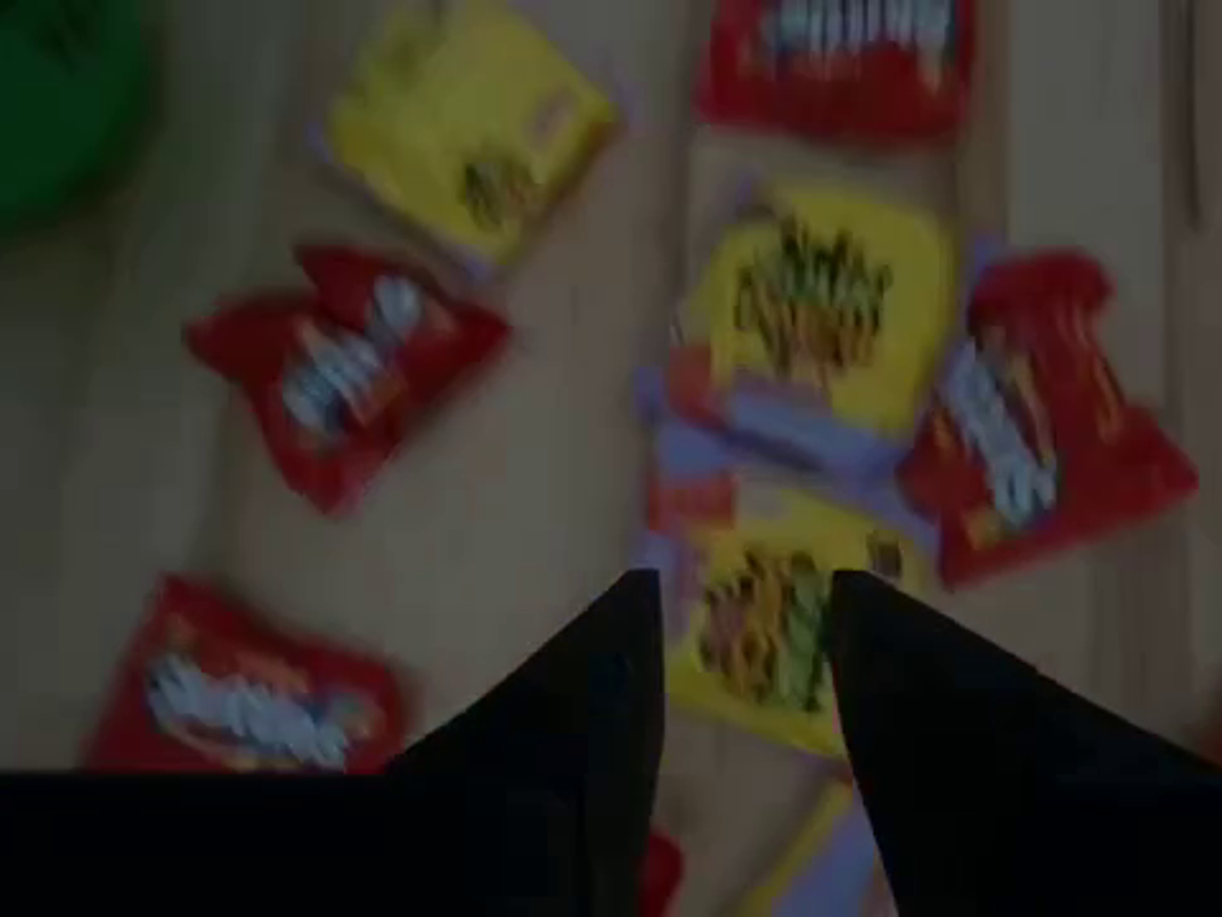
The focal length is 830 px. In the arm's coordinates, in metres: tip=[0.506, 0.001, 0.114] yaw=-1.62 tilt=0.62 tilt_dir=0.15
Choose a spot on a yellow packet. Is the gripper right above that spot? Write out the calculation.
Yellow packet: at (744, 612)
Going straight down, the gripper lands at: (776, 634)
Error right in the picture ≈ -0.008 m
Error up in the picture ≈ 0.006 m
Picture right, in the arm's axes = (cos(yaw), sin(yaw)) = (cos(-1.62), sin(-1.62)) = (-0.049, -0.999)
Picture up, in the arm's axes = (-sin(yaw), cos(yaw)) = (0.999, -0.049)
Move = error right × picture right + error up × picture up = -0.008 × (-0.049, -0.999) + 0.006 × (0.999, -0.049) = (0.006, 0.008) m
Target = tip + move = (0.506, 0.001) + (0.006, 0.008) = (0.512, 0.009) m
Distance to move = √(0.006² + 0.008²) = 0.010 m
Lined up (within 0.02 m)? 0.010 < 0.02, so yes
